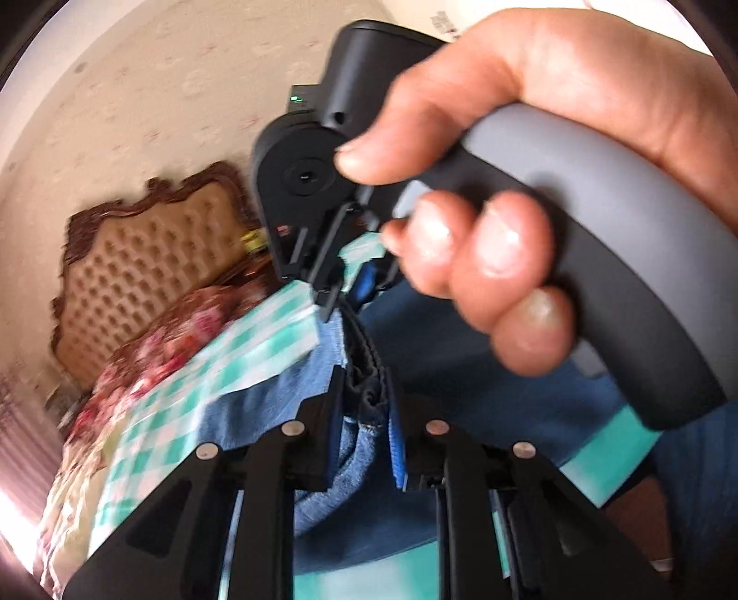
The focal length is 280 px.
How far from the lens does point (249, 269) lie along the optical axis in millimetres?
1176

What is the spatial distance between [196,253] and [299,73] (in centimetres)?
118.9

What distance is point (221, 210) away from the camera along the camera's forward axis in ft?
4.321

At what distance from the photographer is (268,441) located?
7.0 cm

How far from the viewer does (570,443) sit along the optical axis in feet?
0.332

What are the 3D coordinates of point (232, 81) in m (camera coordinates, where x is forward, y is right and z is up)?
(1.105, -0.776, 1.273)

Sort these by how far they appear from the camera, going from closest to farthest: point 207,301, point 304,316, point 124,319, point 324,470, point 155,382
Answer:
1. point 324,470
2. point 304,316
3. point 155,382
4. point 207,301
5. point 124,319

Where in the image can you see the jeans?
[461, 396]

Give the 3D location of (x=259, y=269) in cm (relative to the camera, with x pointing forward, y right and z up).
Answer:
(113.9, -46.3, 15.4)

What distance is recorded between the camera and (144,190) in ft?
3.888

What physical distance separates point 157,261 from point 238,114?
37.26 inches

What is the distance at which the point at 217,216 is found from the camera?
1.324 meters

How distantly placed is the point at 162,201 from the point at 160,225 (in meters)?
0.139

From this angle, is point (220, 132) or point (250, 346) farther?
point (220, 132)

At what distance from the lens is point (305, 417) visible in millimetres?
85

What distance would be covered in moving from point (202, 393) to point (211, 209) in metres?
1.271

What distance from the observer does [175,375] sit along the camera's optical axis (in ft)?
1.788

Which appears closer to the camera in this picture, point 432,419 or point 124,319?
point 432,419
